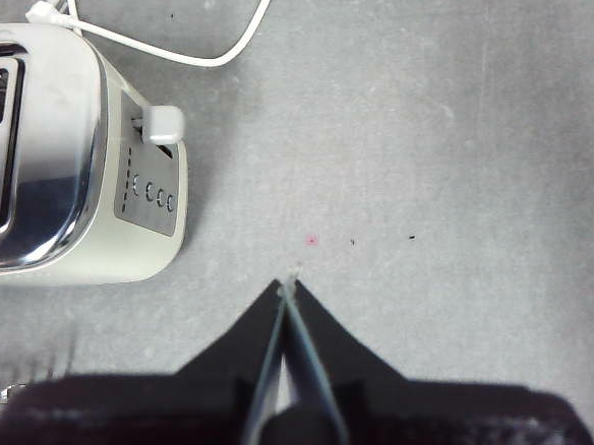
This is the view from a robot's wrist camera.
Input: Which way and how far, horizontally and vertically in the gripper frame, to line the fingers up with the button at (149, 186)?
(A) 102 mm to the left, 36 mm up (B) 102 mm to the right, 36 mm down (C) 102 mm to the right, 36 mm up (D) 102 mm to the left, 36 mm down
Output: D
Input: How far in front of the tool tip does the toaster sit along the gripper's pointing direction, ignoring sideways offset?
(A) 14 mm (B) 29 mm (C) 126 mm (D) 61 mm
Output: C
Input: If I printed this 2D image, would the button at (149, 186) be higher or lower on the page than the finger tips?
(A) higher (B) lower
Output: A
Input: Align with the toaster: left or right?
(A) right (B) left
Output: B
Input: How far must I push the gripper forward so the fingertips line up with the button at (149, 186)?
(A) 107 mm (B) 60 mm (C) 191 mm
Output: C
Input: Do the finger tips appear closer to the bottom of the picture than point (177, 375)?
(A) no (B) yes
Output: A
